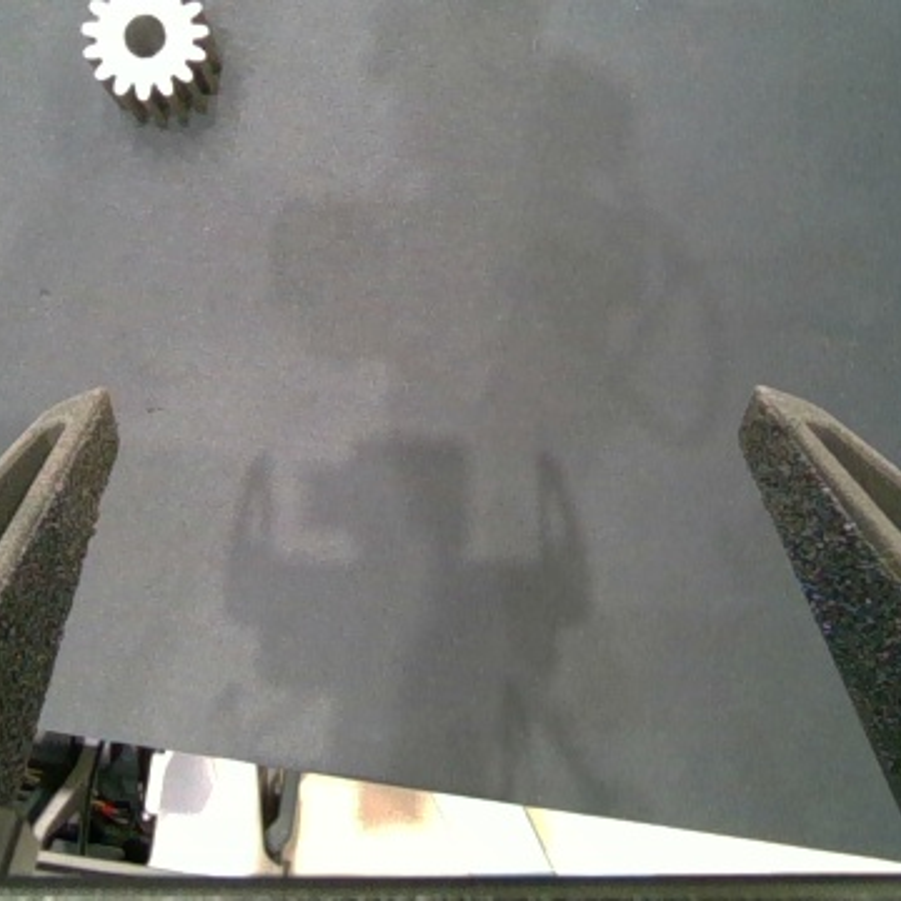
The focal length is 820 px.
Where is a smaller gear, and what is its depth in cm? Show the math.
Position in the image: (151, 51)
Edges: (91, 62), (218, 62)
Span in pixels = 218 − 91 = 127 px
Physical span ≈ 4.3 cm
Depth = focal length × physical span / span in pixels = 820 × 4.3 / 127 = 27.8 cm
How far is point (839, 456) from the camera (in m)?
0.108
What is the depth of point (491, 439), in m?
0.299
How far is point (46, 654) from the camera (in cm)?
9.9
